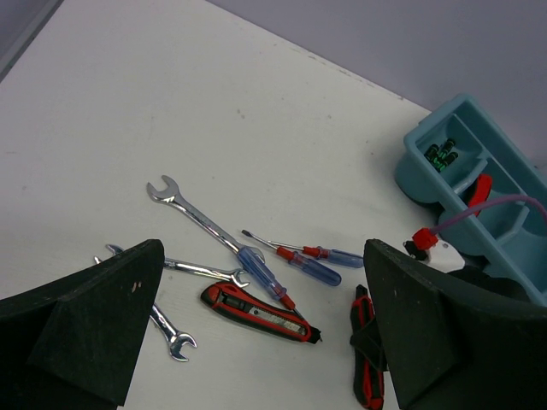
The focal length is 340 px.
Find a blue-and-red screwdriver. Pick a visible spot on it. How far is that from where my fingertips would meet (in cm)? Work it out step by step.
Where the fingertips would meet: pixel (262, 246), depth ≈ 14.9 cm
Blue-and-red screwdriver: pixel (304, 264), depth ≈ 46.5 cm
Ahead = object depth - fingertip depth = 46.5 - 14.9 = 31.6 cm
Right of the fingertips ≈ 4.6 cm
Down from the fingertips ≈ 6.0 cm
Total distance = sqrt(ahead^2 + right^2 + down^2) = sqrt(31.6^2 + 4.6^2 + 6.0^2) = 32.5 cm
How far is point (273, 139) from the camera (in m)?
0.55
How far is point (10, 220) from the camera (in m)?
0.35
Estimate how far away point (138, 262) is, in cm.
12.4
